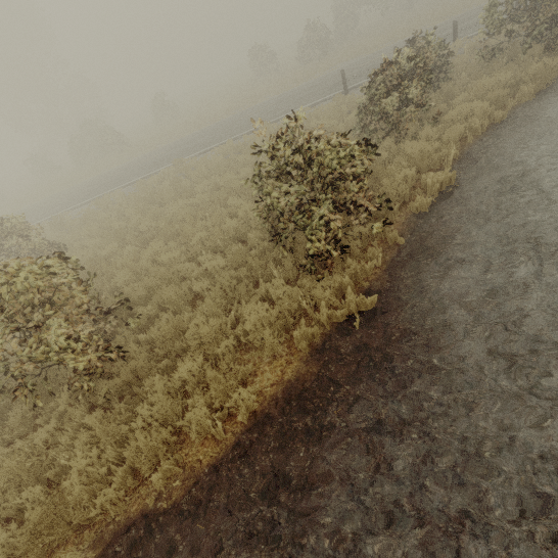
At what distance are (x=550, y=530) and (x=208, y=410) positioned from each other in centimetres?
374

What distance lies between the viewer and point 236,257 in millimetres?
6898

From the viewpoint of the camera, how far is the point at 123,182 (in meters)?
18.5

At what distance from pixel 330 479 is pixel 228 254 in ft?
16.3

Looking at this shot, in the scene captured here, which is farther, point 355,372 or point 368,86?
point 368,86

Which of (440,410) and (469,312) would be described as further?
(469,312)

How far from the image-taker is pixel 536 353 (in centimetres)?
397

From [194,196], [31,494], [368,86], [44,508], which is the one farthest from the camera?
[194,196]

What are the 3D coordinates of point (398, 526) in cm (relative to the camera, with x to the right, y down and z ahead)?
(112, 235, 303)

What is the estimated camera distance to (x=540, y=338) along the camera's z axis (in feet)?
13.4

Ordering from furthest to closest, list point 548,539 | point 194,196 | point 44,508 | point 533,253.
point 194,196 > point 533,253 > point 44,508 > point 548,539

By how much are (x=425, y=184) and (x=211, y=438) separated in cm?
675

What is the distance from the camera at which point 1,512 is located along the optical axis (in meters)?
3.95

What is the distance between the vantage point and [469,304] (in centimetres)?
480

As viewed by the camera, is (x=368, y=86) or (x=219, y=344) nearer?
(x=219, y=344)

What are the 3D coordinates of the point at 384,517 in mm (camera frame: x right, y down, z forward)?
(1027, 2332, 3117)

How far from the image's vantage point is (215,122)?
79.8 feet

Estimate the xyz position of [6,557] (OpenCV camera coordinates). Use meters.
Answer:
(-3.27, 3.34, 3.57)

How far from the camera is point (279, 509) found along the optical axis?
3.42 m

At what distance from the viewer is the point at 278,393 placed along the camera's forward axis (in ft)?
14.9

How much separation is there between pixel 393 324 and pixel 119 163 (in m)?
26.7

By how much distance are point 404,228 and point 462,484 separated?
4690 mm
